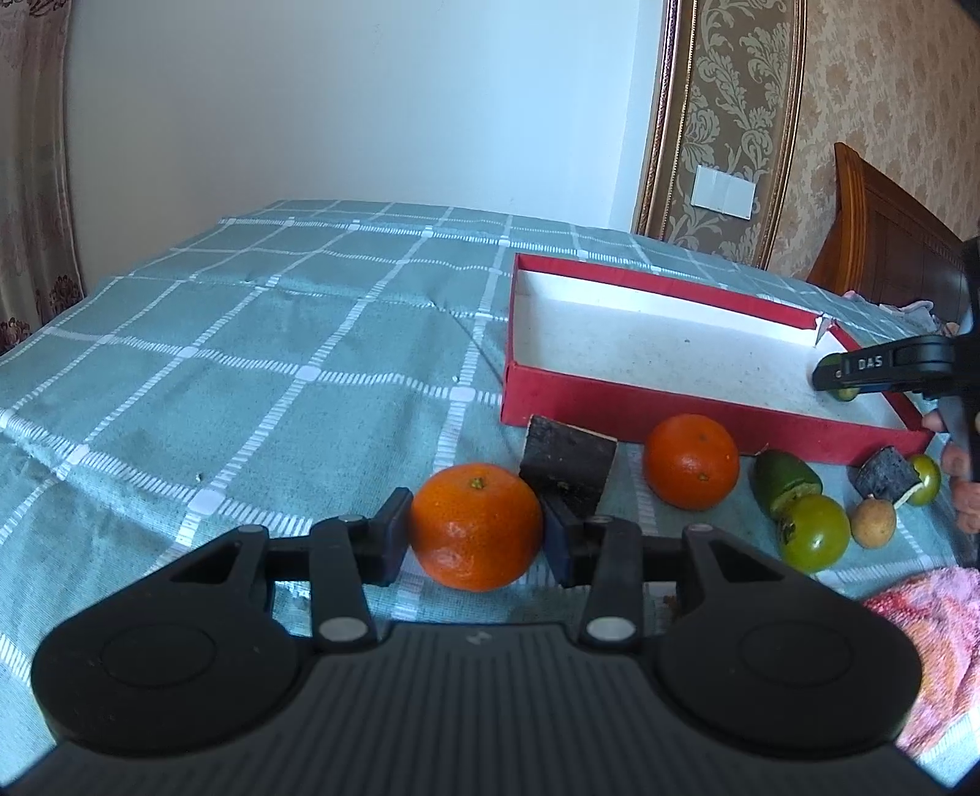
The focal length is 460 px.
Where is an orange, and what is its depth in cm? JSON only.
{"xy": [474, 515], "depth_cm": 12.2}
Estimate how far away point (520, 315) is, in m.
0.33
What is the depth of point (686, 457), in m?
0.17
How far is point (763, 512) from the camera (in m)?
0.18
